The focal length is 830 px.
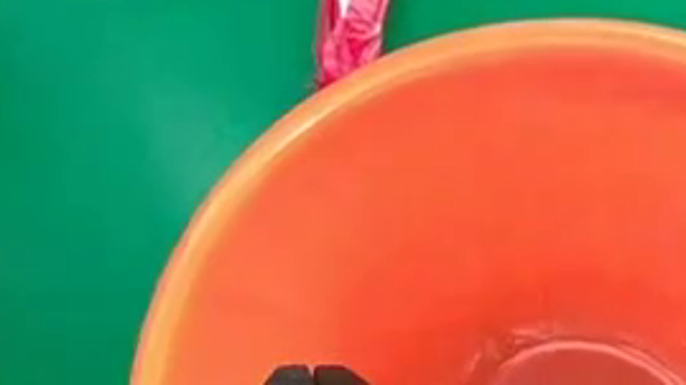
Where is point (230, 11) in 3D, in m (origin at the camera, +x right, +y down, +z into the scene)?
(-0.054, -0.086, 0.397)

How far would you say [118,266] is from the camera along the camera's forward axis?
0.37 meters

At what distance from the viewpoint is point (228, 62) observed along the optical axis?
0.39m

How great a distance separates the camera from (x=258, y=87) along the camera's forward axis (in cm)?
37.6

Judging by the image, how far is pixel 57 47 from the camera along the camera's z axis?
17.31 inches

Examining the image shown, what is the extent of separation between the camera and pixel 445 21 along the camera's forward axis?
350 mm

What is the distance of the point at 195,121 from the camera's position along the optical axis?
0.38 m

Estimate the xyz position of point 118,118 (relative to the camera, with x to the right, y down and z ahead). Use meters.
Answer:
(-0.111, -0.037, 0.404)

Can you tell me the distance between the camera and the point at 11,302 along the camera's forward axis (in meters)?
0.39

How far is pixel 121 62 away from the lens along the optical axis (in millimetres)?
416

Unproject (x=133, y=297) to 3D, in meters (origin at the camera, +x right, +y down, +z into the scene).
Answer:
(-0.094, 0.047, 0.363)

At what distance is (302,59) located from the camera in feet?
1.22
